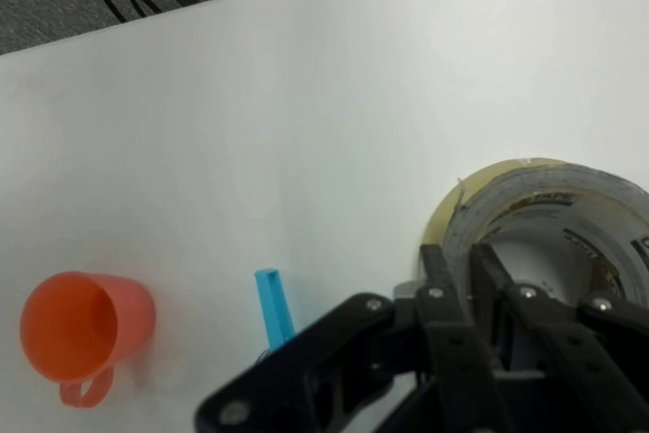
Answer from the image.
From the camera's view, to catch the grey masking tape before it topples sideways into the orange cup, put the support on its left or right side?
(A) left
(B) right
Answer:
(A)
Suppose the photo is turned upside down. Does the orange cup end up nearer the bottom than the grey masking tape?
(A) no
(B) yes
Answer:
(A)
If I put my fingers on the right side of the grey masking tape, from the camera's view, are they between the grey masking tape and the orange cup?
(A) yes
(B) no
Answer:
(B)
